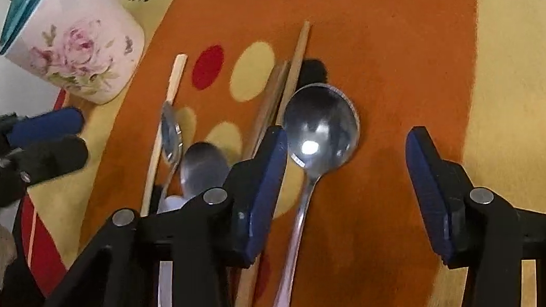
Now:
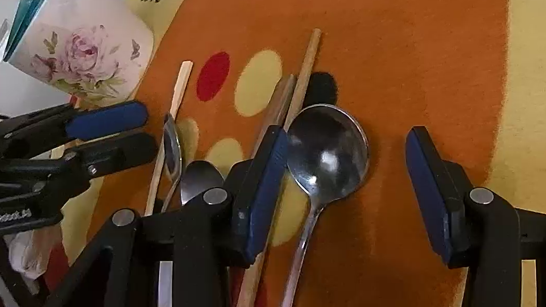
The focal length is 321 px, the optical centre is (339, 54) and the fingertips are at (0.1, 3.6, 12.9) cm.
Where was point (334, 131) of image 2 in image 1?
[326, 106]
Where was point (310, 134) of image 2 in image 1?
[304, 110]
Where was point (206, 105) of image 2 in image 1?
[202, 93]
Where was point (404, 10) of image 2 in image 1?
[386, 4]
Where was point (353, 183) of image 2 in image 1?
[346, 154]
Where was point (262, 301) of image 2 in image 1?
[264, 273]
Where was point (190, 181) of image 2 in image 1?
[190, 161]
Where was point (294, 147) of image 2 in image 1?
[290, 127]
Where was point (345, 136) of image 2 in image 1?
[337, 109]
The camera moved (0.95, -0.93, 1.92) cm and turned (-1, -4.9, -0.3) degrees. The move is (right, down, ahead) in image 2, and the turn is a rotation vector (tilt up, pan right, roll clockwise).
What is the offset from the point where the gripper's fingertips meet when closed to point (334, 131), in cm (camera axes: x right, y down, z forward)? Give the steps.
Same point in image 1: (326, 106)
Lens distortion: small
Corrected for the turn = (326, 106) rotated by (1, 4.9, 0.3) degrees = (353, 100)
Shift in y = 100 − 131 = -31 px
Pixels from centre = 100 − 54 = 46 px
Depth = (focal length × move down − pixels from centre × move ahead) / shift = (321 × (-0.93) − 46 × 1.92) / (-31) = (-298.53 − 88.32) / (-31) = -386.85 / (-31) = 12.5 cm
Right of the camera = (x − centre x) × depth / focal length = (334 − 339) × 12.5 / 321 = -0.2 cm
Down from the camera = (y − centre y) × depth / focal length = (131 − 54) × 12.5 / 321 = 3.0 cm
Offset = (right, down, depth) − fingertips = (-0.2, 3.0, 12.5) − (0.1, 3.6, 12.9) = (-0.3, -0.6, -0.4) cm
Between the fingers? yes
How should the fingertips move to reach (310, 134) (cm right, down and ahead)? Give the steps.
Same point in image 1: (304, 110)
Lens distortion: small
Corrected for the turn = (304, 110) rotated by (1, 4.9, 0.3) degrees = (331, 104)
Shift in y = 104 − 134 = -30 px
Pixels from centre = 104 − 54 = 50 px
Depth = (focal length × move down − pixels from centre × move ahead) / shift = (321 × (-0.93) − 50 × 1.92) / (-30) = (-298.53 − 96) / (-30) = -394.53 / (-30) = 13.2 cm
Right of the camera = (x − centre x) × depth / focal length = (310 − 339) × 13.2 / 321 = -1.2 cm
Down from the camera = (y − centre y) × depth / focal length = (134 − 54) × 13.2 / 321 = 3.3 cm
Offset = (right, down, depth) − fingertips = (-1.2, 3.3, 13.2) − (0.1, 3.6, 12.9) = (-1.3, -0.3, 0.3) cm
Between the fingers? yes
